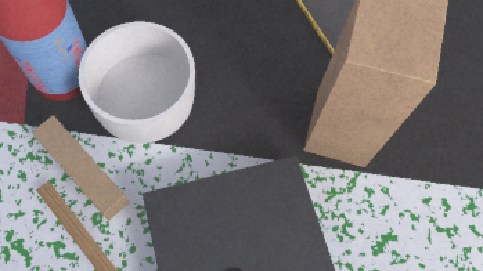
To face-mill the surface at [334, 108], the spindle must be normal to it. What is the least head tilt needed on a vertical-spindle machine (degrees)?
Around 90°

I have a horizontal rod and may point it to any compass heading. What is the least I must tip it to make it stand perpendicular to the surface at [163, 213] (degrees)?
Around 90°

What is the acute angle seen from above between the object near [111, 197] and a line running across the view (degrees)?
Around 45°

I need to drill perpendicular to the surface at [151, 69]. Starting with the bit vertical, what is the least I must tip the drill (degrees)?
Around 0°

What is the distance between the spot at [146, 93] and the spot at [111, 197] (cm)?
Around 12 cm

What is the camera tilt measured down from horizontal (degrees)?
Around 69°

